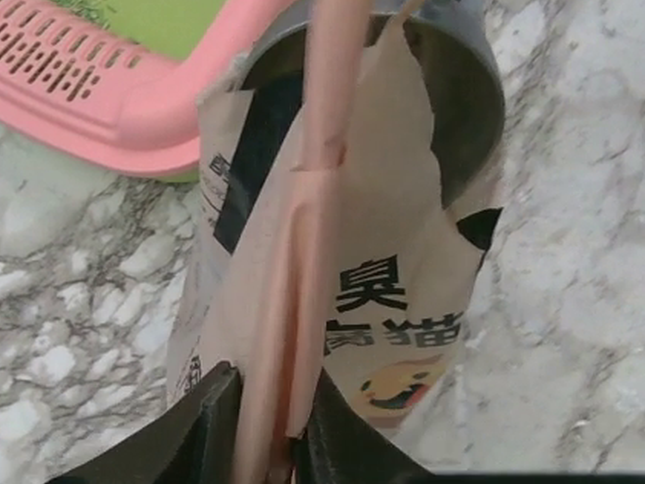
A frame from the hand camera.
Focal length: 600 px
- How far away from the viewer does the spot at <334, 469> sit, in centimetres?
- 7.8 centimetres.
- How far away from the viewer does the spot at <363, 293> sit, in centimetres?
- 18.5 centimetres.
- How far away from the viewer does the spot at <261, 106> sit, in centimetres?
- 16.9 centimetres.
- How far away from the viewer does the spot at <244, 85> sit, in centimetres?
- 16.9 centimetres.
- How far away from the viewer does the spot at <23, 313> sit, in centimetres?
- 38.5 centimetres.
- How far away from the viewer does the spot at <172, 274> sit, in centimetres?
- 38.8 centimetres.
